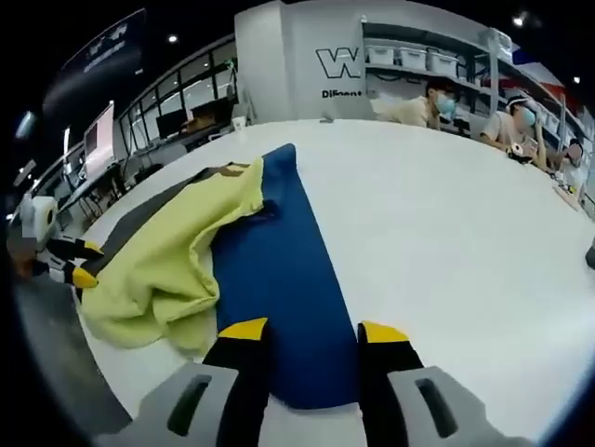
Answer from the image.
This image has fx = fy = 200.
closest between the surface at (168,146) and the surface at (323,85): the surface at (168,146)
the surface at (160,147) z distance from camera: 1.8 m
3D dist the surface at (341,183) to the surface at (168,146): 2.5 m
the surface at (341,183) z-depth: 0.3 m
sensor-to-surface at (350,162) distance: 0.4 m
